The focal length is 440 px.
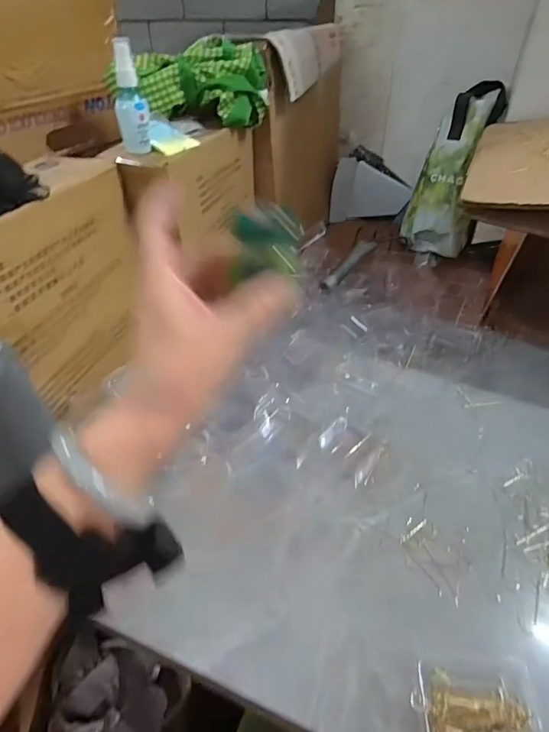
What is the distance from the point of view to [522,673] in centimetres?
35.9

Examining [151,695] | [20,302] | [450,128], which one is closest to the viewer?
[20,302]

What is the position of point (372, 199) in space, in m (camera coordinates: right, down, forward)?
(0.242, -0.411, 1.071)

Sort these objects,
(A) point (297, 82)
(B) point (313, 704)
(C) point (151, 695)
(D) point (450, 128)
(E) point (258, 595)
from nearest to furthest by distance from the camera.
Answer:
(B) point (313, 704), (E) point (258, 595), (C) point (151, 695), (A) point (297, 82), (D) point (450, 128)

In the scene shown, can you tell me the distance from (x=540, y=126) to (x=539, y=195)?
0.272 metres

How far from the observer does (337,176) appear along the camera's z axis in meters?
1.031

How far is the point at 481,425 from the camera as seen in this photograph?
0.566 m

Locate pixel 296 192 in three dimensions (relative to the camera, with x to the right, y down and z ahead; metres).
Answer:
(0.046, -0.363, 0.912)

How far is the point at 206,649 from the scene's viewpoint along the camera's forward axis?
1.249 ft

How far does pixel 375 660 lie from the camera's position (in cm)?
36.9

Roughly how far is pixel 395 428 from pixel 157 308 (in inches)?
16.03

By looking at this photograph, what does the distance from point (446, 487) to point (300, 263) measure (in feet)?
1.483

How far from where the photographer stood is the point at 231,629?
39.1cm

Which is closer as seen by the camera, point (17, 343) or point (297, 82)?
point (17, 343)

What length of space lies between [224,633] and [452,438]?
346 mm

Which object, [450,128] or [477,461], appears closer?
[477,461]

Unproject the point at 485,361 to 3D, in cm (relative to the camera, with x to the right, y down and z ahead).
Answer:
(32.3, -0.6, 66.7)

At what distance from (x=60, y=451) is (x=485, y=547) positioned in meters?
0.420

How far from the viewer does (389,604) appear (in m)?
0.405

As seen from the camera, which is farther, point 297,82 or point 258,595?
point 297,82

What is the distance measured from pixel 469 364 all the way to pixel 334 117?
649 millimetres

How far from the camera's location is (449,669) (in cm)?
36.6

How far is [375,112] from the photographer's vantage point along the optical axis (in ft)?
3.299
